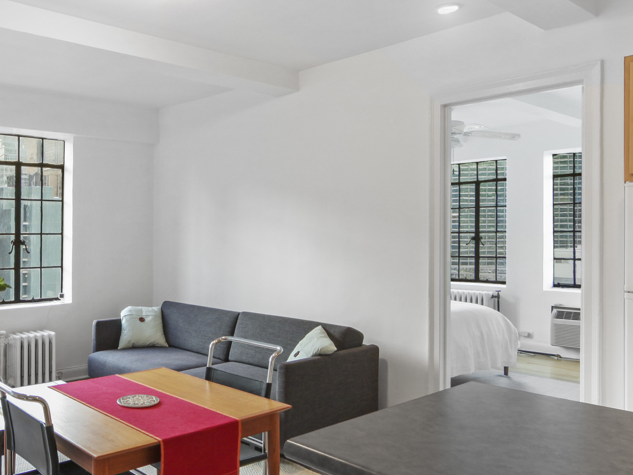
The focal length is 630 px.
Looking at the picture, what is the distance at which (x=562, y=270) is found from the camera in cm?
792

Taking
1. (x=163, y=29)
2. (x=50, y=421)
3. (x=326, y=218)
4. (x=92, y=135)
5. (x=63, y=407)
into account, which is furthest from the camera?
(x=92, y=135)

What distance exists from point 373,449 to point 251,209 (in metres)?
4.36

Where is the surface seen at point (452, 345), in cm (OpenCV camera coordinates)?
(98, 82, 505)

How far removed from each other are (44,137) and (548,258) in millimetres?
5796

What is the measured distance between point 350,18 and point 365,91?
80 centimetres

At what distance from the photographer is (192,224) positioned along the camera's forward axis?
5875mm

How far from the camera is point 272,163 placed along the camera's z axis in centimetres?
520

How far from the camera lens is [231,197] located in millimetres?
5507

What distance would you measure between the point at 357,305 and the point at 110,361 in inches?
78.7

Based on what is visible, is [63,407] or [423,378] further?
[423,378]

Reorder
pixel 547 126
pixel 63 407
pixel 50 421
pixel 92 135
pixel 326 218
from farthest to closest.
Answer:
pixel 547 126
pixel 92 135
pixel 326 218
pixel 63 407
pixel 50 421

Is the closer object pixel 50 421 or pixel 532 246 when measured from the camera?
pixel 50 421

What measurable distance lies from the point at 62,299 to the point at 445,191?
359 cm

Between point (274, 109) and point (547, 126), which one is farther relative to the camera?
point (547, 126)

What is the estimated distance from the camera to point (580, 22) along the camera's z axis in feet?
11.9

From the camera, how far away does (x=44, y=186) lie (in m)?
5.56

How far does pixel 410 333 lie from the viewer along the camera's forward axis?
4.33 metres

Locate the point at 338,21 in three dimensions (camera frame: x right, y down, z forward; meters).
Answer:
(0.10, -1.30, 3.88)

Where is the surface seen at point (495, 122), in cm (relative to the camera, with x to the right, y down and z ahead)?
(203, -136, 803)

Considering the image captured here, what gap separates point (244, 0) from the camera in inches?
136

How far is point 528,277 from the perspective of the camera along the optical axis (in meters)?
7.97

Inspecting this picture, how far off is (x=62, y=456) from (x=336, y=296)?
2680 millimetres
